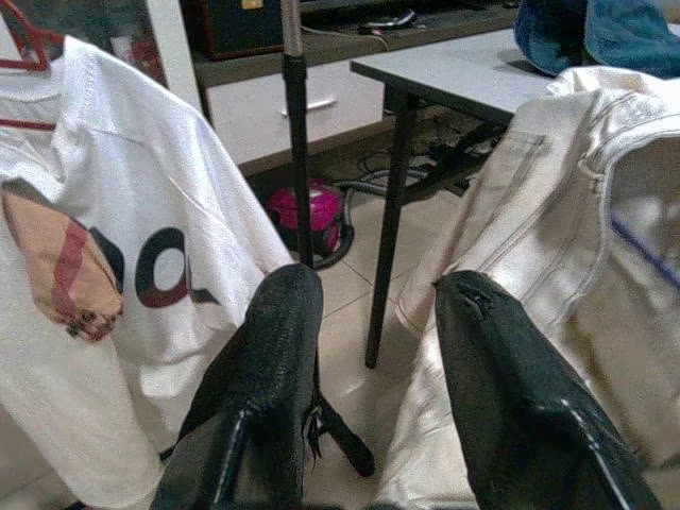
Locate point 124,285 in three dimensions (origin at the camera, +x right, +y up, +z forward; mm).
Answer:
(-228, -31, 444)

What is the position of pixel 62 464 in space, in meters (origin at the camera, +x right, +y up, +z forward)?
(-0.331, -0.246, 0.500)

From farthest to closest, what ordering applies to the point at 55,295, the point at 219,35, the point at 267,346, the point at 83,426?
1. the point at 219,35
2. the point at 83,426
3. the point at 55,295
4. the point at 267,346

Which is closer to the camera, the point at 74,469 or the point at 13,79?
the point at 13,79

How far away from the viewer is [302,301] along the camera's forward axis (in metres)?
0.08

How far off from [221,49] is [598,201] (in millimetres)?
904

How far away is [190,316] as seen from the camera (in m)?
0.49

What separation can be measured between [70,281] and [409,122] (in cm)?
48.6

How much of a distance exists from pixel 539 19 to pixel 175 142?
19.86 inches

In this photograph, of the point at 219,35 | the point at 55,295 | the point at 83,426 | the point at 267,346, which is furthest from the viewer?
the point at 219,35

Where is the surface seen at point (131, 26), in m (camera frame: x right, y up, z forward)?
(-0.417, 0.448, 0.831)

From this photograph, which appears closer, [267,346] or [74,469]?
[267,346]

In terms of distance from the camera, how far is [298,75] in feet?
1.71

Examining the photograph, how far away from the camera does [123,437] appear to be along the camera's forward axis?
1.696 feet

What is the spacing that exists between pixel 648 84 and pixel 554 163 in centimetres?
17.2

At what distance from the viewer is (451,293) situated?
89 mm

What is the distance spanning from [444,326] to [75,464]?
584 millimetres

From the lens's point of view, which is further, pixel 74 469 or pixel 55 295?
pixel 74 469

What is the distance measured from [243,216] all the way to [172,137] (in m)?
0.09

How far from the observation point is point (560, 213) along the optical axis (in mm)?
321

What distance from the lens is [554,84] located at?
46.8cm

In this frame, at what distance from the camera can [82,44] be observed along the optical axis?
1.080 ft

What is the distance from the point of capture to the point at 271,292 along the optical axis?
0.08 metres
